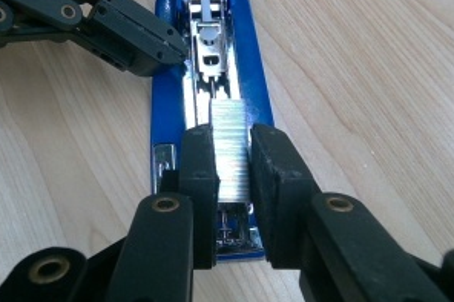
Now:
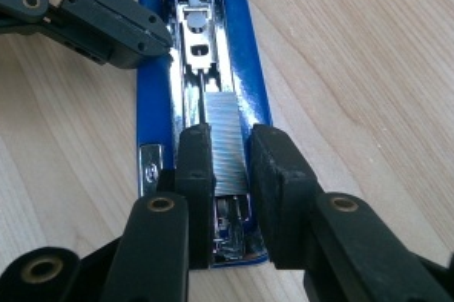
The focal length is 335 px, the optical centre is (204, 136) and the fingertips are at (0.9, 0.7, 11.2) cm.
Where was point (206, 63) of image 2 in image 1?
[216, 72]
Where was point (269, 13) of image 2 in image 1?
[272, 31]
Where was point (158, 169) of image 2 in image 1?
[170, 167]
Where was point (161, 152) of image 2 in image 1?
[173, 151]
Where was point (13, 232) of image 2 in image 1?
[32, 224]
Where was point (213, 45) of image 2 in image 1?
[223, 56]
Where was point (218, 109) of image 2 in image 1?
[226, 115]
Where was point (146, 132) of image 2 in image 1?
[159, 134]
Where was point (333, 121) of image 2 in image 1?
[330, 129]
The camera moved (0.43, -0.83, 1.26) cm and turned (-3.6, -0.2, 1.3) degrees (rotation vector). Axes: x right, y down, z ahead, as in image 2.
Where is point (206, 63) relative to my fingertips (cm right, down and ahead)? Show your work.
Match in image 1: (216, 72)
Lens distortion: small, but the point shifts too little to triangulate reliably
Depth by eye ≈ 12.1 cm
Right of the camera = (x - centre x) * depth / focal length = (206 - 204) * 12.1 / 335 = 0.1 cm
Down from the camera = (y - centre y) * depth / focal length = (63 - 136) * 12.1 / 335 = -2.6 cm
Offset = (right, down, depth) - fingertips = (0.1, -2.6, 12.1) - (0.9, 0.7, 11.2) = (-0.8, -3.3, 0.9) cm
Between the fingers? no
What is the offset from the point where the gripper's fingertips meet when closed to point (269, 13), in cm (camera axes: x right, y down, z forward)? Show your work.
Match in image 1: (272, 31)
Lens distortion: small
Corrected for the turn = (272, 31) rotated by (3.6, 0.2, -1.3) degrees = (272, 6)
Disparity in y = 6 - 13 = -7 px, too small to triangulate
Depth by eye ≈ 16.1 cm
Right of the camera = (x - centre x) * depth / focal length = (269 - 204) * 16.1 / 335 = 3.1 cm
Down from the camera = (y - centre y) * depth / focal length = (13 - 136) * 16.1 / 335 = -5.9 cm
Offset = (right, down, depth) - fingertips = (3.1, -5.9, 16.1) - (0.9, 0.7, 11.2) = (2.2, -6.6, 4.9) cm
Between the fingers? no
